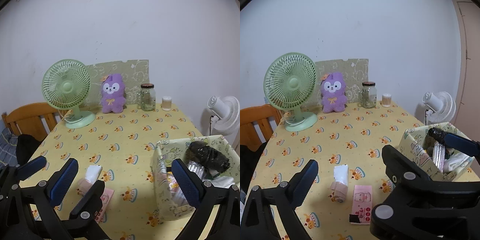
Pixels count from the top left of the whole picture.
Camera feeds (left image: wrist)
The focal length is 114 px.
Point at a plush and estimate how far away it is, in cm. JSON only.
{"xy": [112, 94], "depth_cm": 57.5}
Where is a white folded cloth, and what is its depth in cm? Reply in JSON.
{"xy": [93, 171], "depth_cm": 28.0}
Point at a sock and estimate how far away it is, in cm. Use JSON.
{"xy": [84, 184], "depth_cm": 23.6}
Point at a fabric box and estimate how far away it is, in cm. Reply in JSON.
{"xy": [160, 162], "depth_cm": 18.6}
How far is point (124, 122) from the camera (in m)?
0.519
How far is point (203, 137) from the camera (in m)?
0.226
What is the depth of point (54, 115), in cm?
73.2
